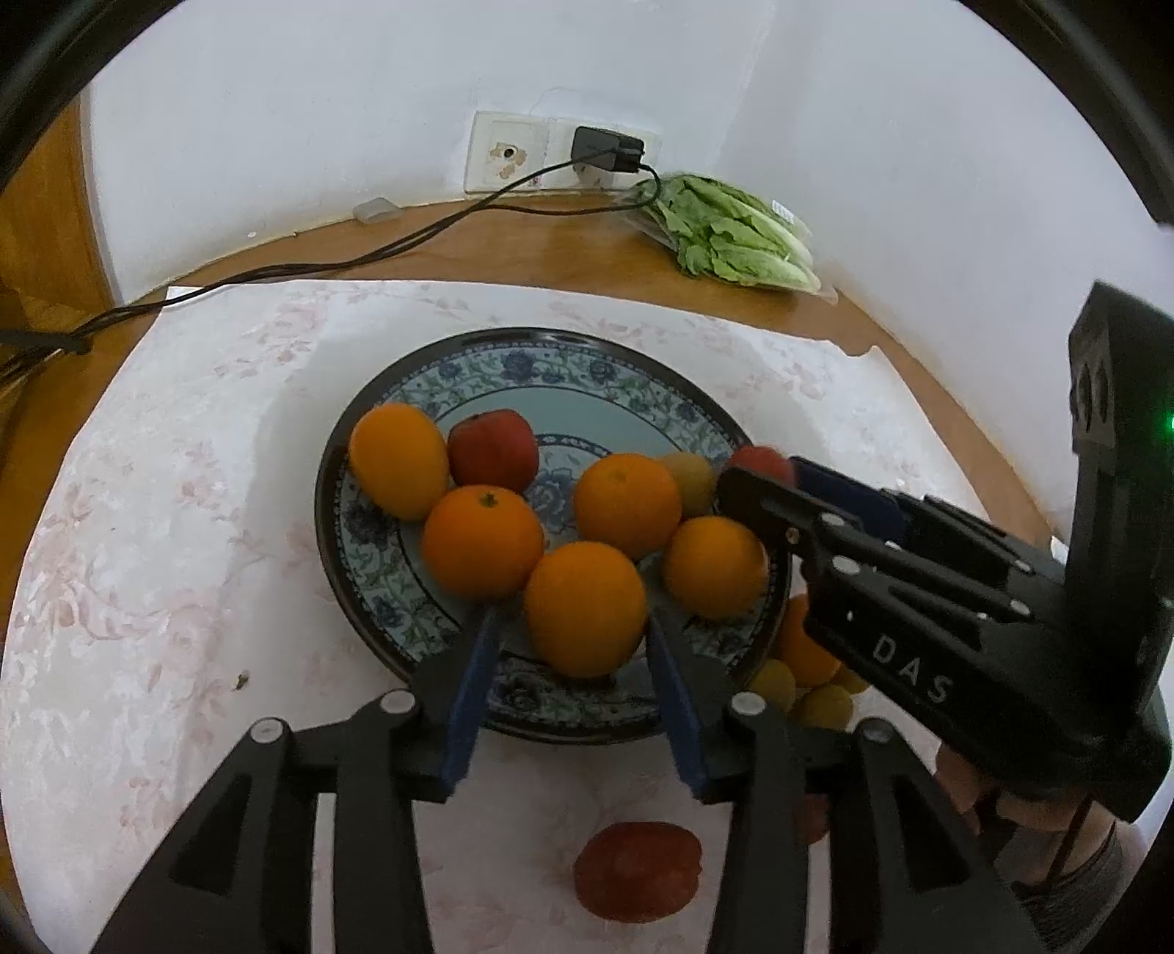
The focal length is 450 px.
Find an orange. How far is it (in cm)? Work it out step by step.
Pixel: (585, 591)
Edge pixels: (575, 542), (597, 676)
Apparent size = sqrt((597 - 575)^2 + (676 - 542)^2) = 136 px
Actual size: about 3.6 cm
Distance = focal length * actual size / apparent size = 450 * 3.6 / 136 = 11.9 cm
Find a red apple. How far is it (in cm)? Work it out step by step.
Pixel: (491, 448)
Edge pixels: (447, 442), (537, 454)
Apparent size = sqrt((537 - 447)^2 + (454 - 442)^2) = 91 px
Actual size: about 2.9 cm
Distance = focal length * actual size / apparent size = 450 * 2.9 / 91 = 14.3 cm
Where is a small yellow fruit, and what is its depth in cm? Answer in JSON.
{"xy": [772, 680], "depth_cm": 12.6}
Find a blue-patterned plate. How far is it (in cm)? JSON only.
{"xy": [593, 398], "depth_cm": 20.3}
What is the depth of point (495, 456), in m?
0.140
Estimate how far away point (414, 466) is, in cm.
13.0
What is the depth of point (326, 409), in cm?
17.2
